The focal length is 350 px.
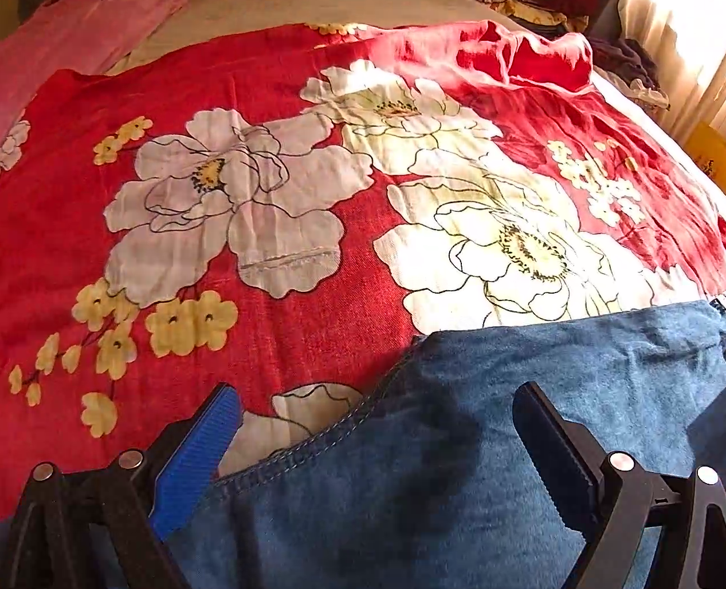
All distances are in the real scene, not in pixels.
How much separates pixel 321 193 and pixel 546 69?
36.1cm

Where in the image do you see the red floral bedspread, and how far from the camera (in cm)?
(259, 271), 15.6 cm

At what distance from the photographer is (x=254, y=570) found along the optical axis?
82 mm

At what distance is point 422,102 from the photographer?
0.261 meters

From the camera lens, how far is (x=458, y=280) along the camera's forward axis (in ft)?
0.534

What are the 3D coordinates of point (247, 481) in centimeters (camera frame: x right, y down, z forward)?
(-3.9, 6.2, 10.1)

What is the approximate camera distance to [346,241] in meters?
0.167

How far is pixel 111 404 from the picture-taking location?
122 millimetres

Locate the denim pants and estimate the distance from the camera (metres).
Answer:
[432, 500], 0.102 metres

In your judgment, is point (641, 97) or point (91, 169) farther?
point (641, 97)

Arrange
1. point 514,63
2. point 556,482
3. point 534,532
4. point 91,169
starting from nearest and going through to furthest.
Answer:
1. point 556,482
2. point 534,532
3. point 91,169
4. point 514,63

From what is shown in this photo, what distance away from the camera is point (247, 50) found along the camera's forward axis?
285 mm

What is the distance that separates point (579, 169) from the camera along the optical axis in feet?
0.781

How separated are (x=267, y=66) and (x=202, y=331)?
0.245m

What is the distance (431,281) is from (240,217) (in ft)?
0.332

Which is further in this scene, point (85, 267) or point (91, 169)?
point (91, 169)

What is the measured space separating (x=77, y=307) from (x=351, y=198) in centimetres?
16.3

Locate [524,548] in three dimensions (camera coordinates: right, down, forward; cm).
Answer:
(5.7, 9.1, 9.3)

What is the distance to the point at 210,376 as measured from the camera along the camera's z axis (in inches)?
5.18

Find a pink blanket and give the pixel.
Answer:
(59, 60)
